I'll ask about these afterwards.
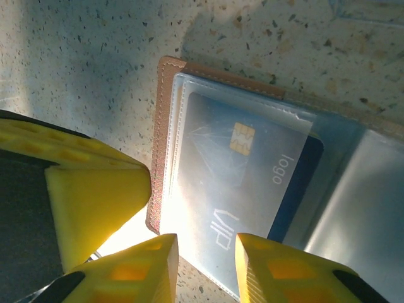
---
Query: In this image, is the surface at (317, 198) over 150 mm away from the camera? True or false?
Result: False
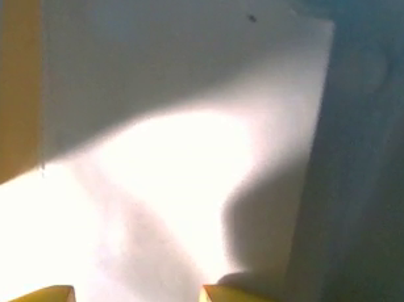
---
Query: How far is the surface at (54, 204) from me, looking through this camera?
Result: 112 mm
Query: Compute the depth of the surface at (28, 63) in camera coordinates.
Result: 103 mm
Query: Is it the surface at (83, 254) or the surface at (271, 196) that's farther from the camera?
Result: The surface at (83, 254)
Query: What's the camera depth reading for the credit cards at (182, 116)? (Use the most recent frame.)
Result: 89 mm
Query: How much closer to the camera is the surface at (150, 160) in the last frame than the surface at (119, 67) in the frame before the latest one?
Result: 44 mm
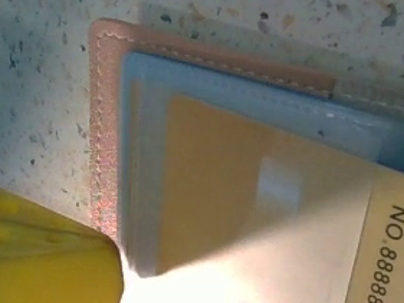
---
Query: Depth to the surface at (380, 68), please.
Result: 91 mm
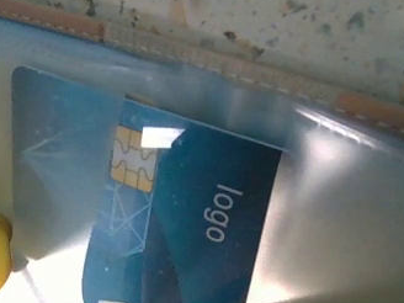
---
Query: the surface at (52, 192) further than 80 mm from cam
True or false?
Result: True
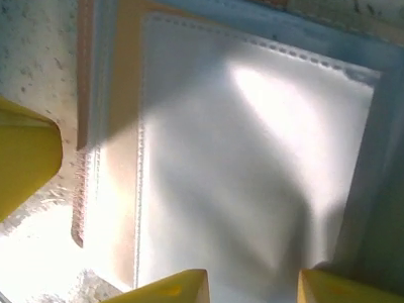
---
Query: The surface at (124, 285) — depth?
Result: 147 mm
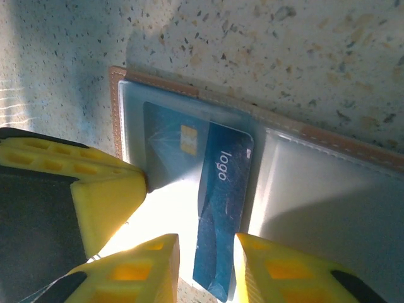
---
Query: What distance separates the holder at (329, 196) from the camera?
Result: 73 mm
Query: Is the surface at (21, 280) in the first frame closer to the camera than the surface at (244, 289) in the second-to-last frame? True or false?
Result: True
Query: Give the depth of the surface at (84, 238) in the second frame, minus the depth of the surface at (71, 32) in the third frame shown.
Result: -30 mm
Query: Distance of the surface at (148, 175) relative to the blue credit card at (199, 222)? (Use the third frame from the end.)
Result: 13 mm
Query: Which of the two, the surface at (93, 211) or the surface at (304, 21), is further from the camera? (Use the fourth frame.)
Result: The surface at (93, 211)
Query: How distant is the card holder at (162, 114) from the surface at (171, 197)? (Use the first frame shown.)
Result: 42 mm
